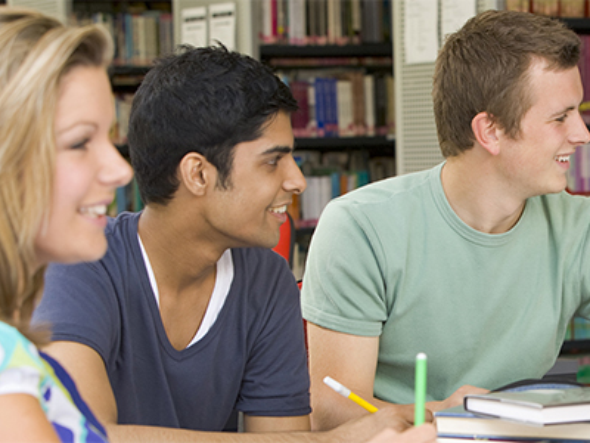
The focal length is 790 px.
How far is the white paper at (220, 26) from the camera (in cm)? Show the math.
Edges: (228, 2), (228, 49)
True size ≈ 21.1 cm
Apparent size = 49 − 2 = 47 px
Depth = focal length × true size / apparent size = 790 × 21.1 / 47 = 354.7 cm
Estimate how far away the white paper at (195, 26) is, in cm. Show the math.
Edges: (194, 7), (194, 47)
True size ≈ 18.2 cm
Apparent size = 47 − 7 = 40 px
Depth = focal length × true size / apparent size = 790 × 18.2 / 40 = 359.4 cm
